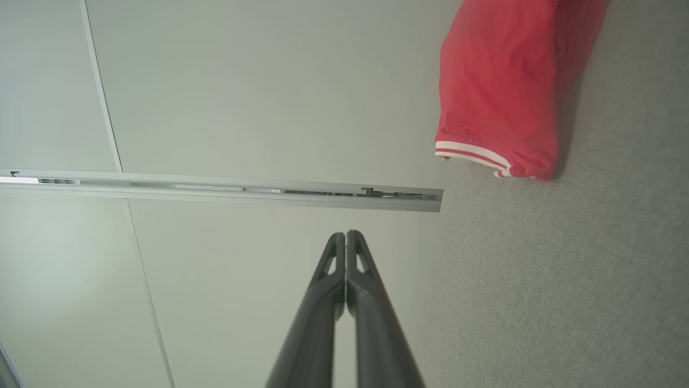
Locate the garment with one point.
(500, 87)
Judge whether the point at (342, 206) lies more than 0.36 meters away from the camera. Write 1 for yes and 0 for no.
1
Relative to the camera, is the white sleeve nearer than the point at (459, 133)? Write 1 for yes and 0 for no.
I don't see any white sleeve in this image.
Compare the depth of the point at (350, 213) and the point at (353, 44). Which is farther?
The point at (350, 213).
